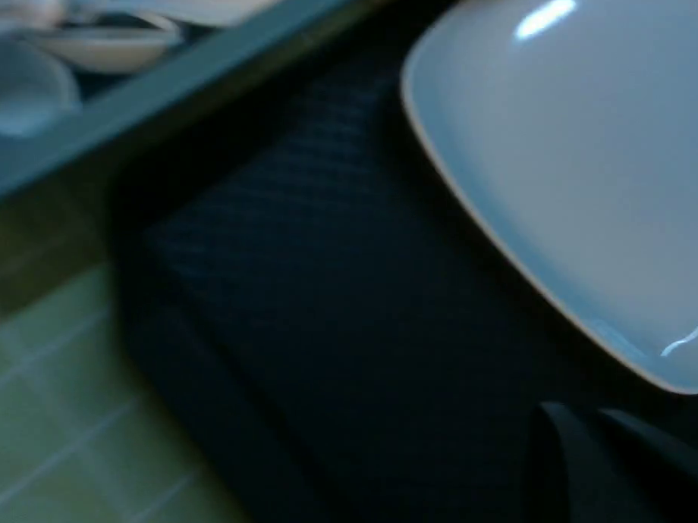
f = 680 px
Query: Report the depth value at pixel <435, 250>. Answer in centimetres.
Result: The depth is 32.8 cm.
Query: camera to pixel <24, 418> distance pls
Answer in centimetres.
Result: Somewhere near 25.6 cm.
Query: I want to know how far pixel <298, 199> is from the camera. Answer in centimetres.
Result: Looks like 31.4 cm.
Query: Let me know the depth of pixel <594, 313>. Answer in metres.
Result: 0.338 m from the camera.
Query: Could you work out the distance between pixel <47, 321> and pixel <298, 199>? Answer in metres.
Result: Best guess: 0.119 m.
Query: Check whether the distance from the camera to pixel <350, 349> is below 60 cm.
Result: yep
